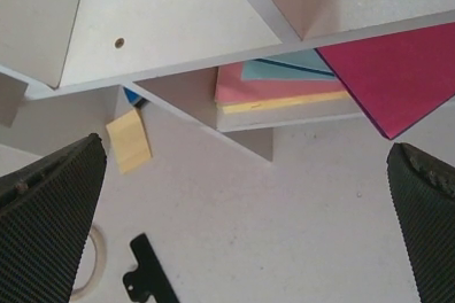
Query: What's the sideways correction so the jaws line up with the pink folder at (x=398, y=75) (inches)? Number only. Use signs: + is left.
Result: -4
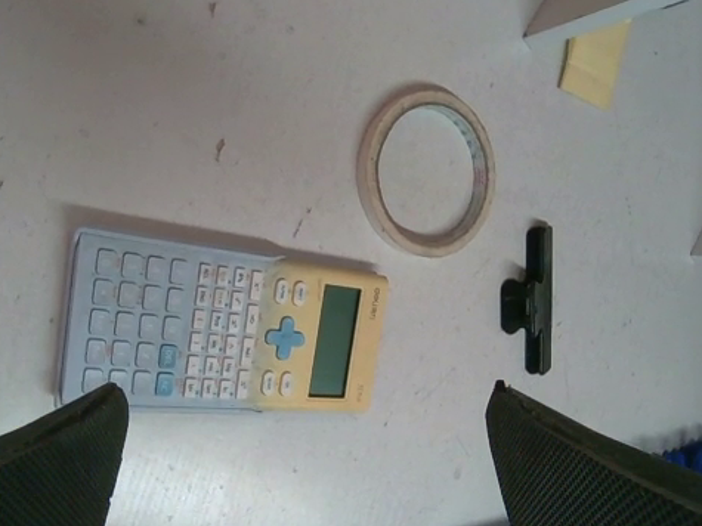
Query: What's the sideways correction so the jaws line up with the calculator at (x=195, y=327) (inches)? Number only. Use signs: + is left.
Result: 2
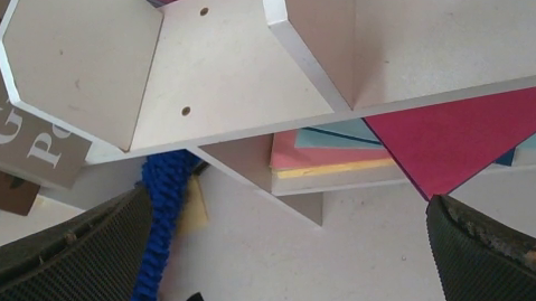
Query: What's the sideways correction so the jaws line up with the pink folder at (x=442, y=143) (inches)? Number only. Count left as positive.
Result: -5
